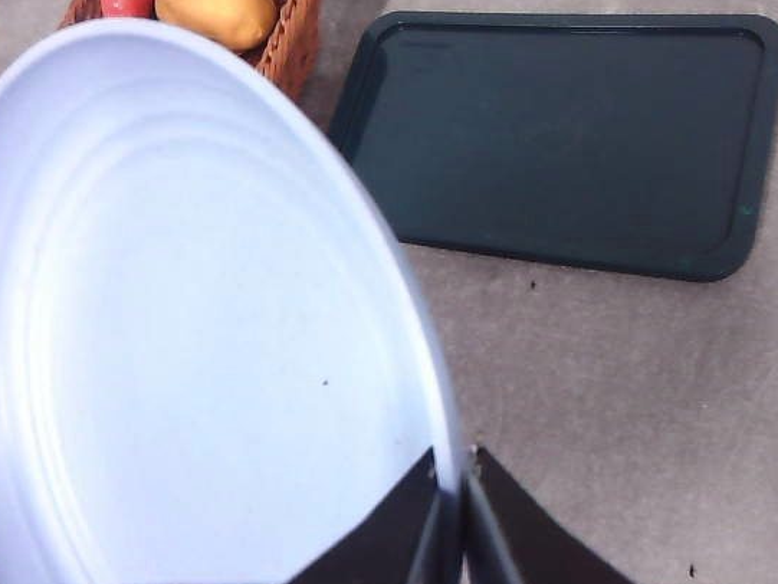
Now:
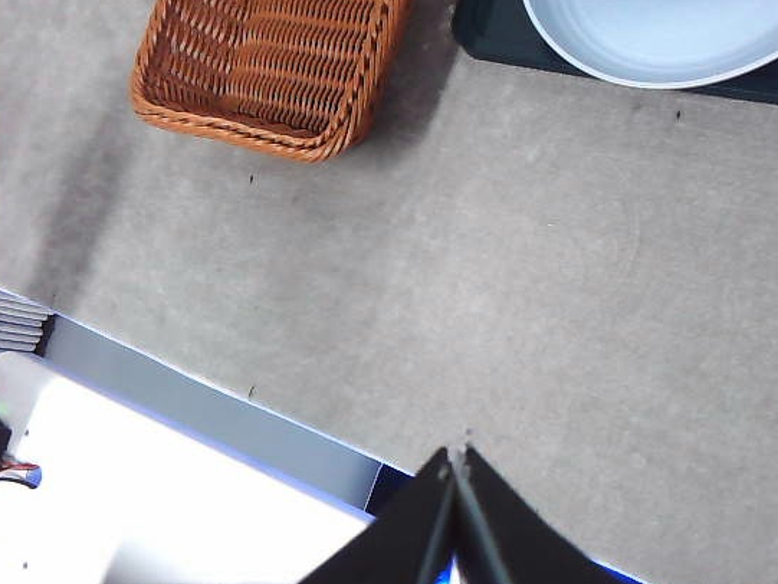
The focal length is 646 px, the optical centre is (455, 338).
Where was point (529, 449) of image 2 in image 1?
out of view
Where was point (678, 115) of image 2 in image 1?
[532, 285]
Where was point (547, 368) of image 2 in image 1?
hidden
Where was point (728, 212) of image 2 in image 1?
[590, 383]
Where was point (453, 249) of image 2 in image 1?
hidden
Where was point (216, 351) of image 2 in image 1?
hidden
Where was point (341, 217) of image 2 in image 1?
hidden
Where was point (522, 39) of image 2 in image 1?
hidden
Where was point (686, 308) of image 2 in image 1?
[557, 489]
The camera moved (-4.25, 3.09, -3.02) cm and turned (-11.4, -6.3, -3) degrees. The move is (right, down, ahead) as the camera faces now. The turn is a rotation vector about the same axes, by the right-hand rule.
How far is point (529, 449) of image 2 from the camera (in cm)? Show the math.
In image 1: out of view, so can't triangulate
Depth ≈ 38.1 cm
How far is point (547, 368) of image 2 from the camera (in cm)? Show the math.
In image 1: hidden, so can't triangulate
Depth ≈ 38.4 cm
